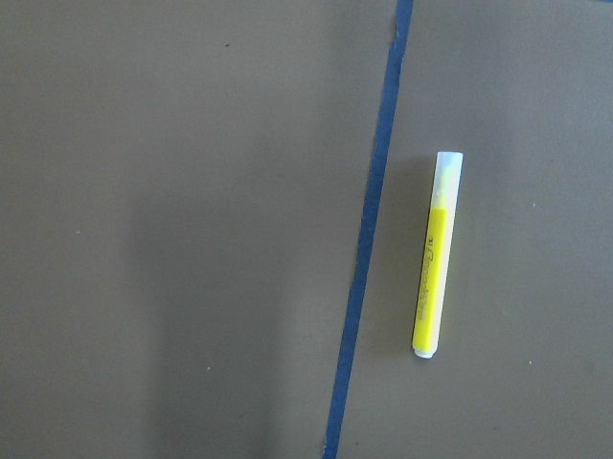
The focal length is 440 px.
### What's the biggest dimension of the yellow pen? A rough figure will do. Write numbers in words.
five inches

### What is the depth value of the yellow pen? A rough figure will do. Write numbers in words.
eleven inches

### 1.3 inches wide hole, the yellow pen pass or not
yes

